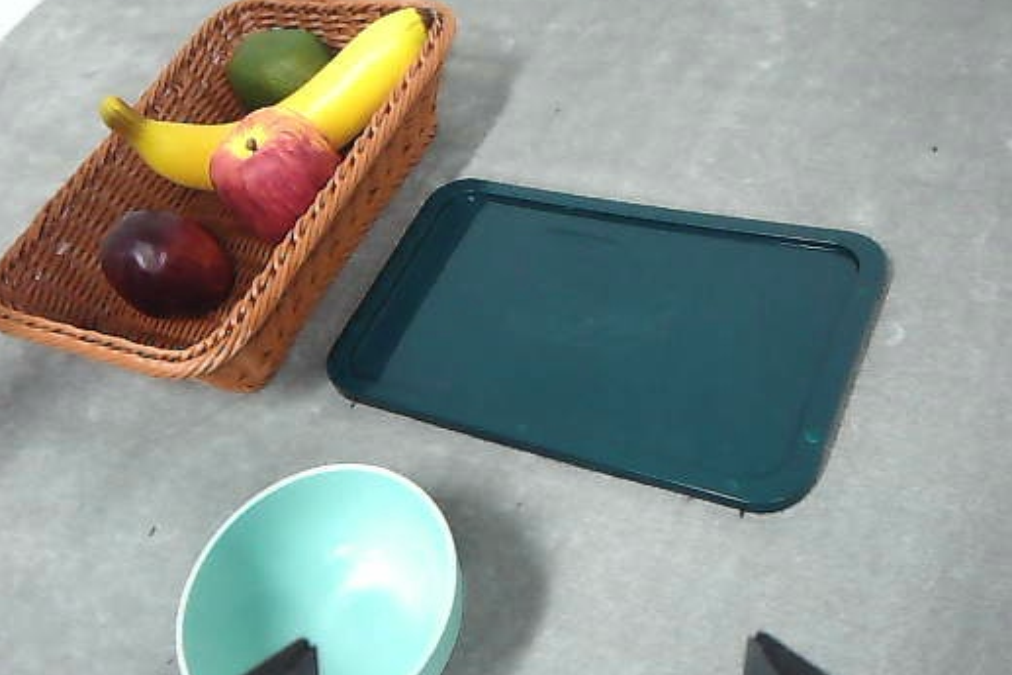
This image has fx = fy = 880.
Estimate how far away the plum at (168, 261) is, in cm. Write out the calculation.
True span ≈ 5.9 cm
Edges: (129, 302), (203, 227)
Span in the image = sqrt((203 - 129)^2 + (302 - 227)^2) = 105 px
Distance = focal length * true span / span in the image = 880 * 5.9 / 105 = 49.4 cm
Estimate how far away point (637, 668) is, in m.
0.367
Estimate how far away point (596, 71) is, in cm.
57.4
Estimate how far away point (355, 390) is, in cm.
47.7
